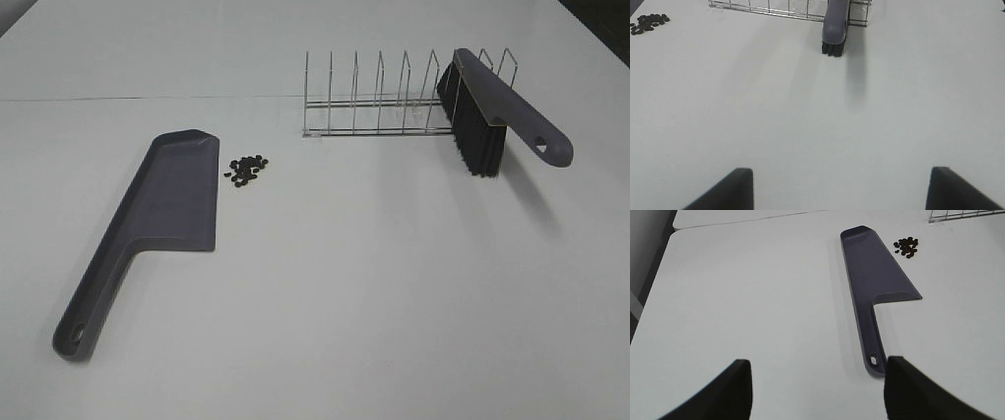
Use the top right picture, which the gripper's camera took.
Question: Where does the brush @ (838,5) lie vertically with respect to the gripper's line of approach, according to the wrist camera (millimetres)? Roughly is fine.
Answer: Jog 29 millimetres up.

Question: Along the gripper's pointing direction, would the brush @ (838,5) lie beyond a 700 millimetres advance?
Answer: no

